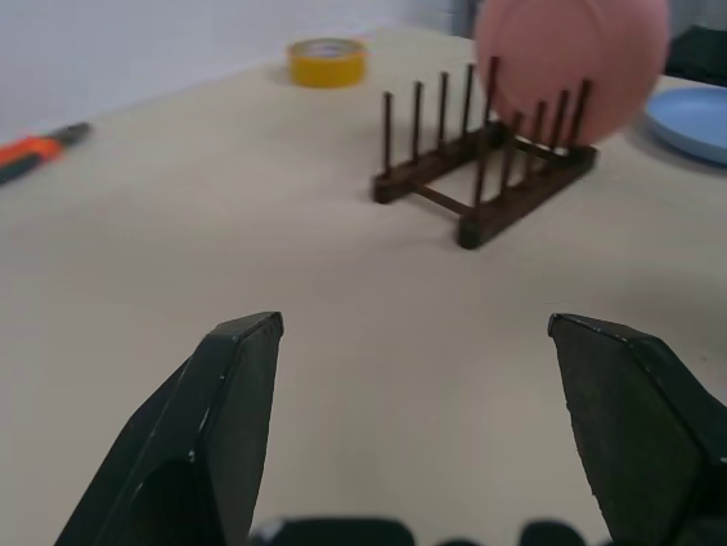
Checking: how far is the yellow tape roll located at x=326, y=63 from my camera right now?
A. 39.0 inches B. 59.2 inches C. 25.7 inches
C
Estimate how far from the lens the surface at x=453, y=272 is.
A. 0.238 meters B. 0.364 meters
B
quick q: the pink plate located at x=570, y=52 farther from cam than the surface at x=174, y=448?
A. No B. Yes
B
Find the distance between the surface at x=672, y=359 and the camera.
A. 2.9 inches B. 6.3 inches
A
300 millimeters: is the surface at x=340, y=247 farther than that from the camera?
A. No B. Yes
B
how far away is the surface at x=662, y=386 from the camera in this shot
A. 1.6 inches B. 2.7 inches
B
